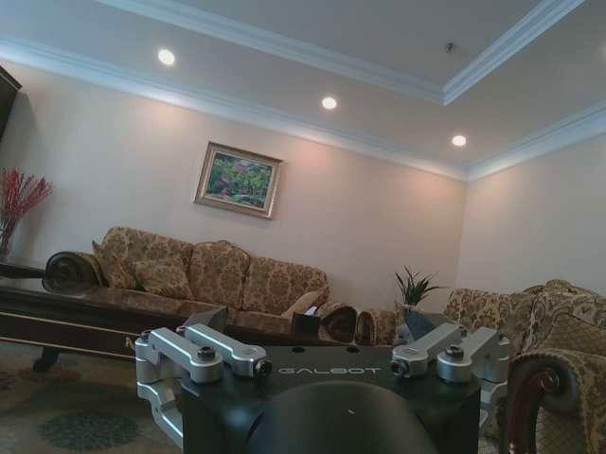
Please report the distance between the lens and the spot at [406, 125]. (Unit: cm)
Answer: 353 cm.
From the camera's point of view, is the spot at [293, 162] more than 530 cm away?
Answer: No.
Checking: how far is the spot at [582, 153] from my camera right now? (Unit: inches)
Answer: 110 in.
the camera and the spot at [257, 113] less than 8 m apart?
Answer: Yes.
